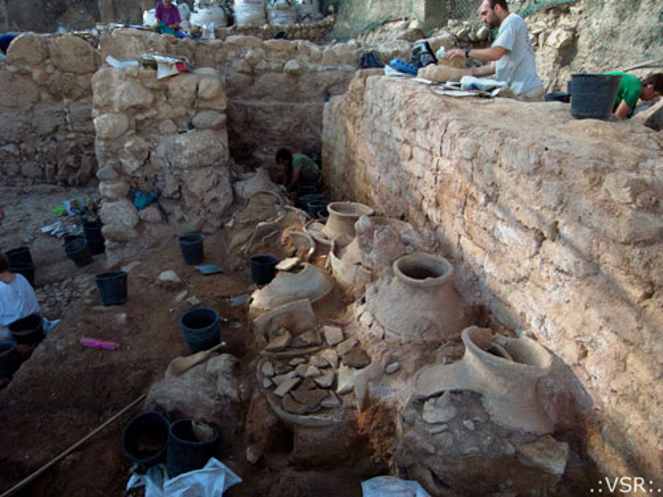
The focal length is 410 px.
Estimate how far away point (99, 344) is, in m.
3.873
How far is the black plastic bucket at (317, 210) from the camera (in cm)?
585.2
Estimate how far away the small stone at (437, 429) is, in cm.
227.0
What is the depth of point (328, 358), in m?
3.053
